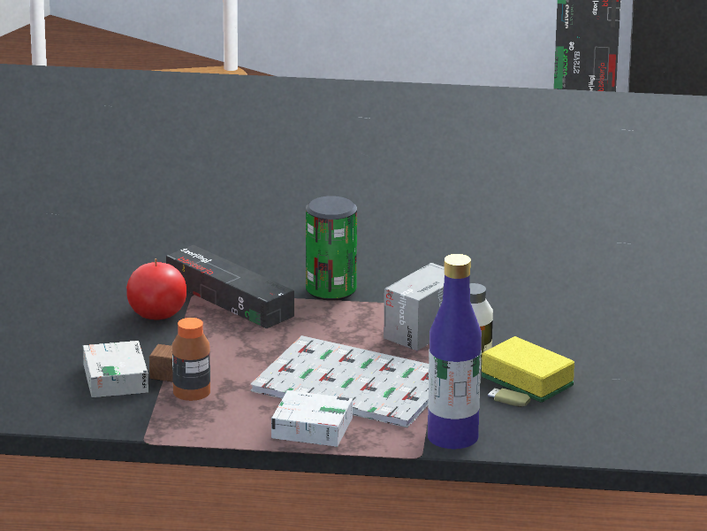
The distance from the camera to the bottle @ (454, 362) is 3.17 m.
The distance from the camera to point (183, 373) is 3.31 m.
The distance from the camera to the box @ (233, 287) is 3.52 m.
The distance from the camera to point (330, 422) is 3.22 m.
